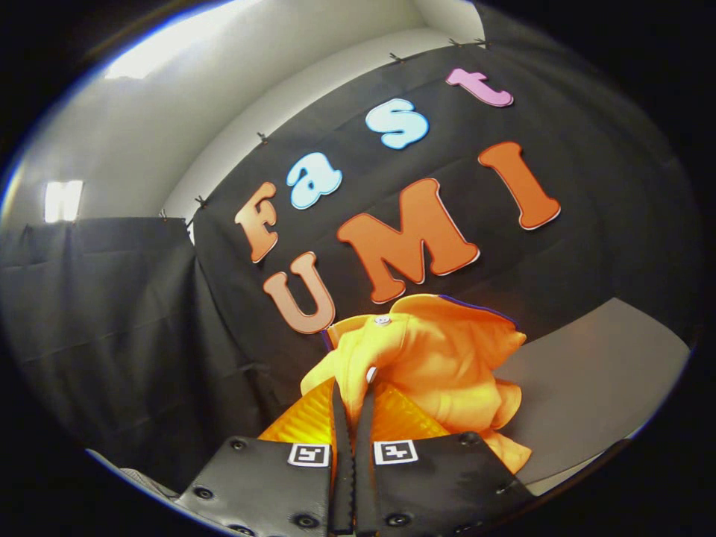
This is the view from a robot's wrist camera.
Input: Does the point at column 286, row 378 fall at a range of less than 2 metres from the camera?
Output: yes
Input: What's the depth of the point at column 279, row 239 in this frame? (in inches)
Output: 40.5 inches
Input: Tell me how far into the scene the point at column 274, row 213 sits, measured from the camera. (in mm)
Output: 1055 millimetres
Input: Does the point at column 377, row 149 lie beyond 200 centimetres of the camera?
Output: no
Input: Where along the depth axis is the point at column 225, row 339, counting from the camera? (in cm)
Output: 106.1 centimetres
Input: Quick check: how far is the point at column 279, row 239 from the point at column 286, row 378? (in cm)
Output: 75.8 centimetres
